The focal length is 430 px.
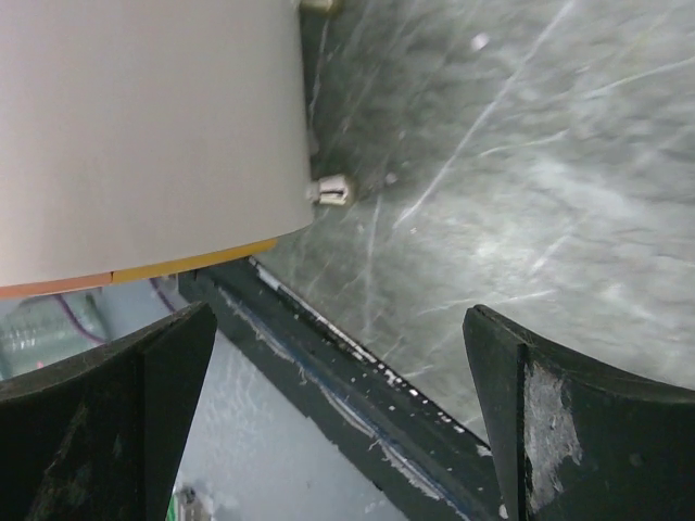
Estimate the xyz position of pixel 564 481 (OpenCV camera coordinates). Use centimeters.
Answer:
(3.9, 4.2, 7.8)

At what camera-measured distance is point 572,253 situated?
21.4 centimetres

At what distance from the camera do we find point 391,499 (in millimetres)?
349

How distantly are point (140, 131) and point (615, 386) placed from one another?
0.585ft

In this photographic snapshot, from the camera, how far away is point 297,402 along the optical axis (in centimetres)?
41.3

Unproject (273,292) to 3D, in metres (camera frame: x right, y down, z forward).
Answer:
(-0.078, 0.033, 0.407)

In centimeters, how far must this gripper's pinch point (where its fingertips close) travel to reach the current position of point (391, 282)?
15.6

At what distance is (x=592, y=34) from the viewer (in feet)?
0.615

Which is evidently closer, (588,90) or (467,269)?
(588,90)

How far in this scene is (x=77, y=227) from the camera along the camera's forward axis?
164 mm

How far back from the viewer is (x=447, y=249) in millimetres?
264

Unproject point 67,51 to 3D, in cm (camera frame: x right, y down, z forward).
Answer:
(-10.5, -7.5, 15.4)

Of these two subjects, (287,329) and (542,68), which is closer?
(542,68)

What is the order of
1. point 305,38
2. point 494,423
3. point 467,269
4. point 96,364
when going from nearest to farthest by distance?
point 96,364, point 494,423, point 467,269, point 305,38

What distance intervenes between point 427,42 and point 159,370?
0.222 metres

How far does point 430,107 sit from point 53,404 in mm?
232

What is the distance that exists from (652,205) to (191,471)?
0.732 m

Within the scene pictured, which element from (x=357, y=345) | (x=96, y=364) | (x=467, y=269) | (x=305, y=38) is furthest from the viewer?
(x=357, y=345)

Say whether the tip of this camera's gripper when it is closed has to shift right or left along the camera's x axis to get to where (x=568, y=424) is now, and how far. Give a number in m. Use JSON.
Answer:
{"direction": "right", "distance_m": 0.041}

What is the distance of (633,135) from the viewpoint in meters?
0.186

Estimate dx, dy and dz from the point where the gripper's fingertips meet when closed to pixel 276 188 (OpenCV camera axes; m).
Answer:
(-0.037, -0.052, 0.068)

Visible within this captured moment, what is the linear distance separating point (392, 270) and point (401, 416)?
115 millimetres

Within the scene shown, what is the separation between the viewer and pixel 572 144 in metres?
0.203

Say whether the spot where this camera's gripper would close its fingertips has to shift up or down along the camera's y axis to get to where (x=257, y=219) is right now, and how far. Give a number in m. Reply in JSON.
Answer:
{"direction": "up", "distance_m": 0.035}

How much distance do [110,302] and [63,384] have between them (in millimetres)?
750

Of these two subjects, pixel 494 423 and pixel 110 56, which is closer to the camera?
pixel 494 423

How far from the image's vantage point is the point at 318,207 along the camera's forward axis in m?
0.336
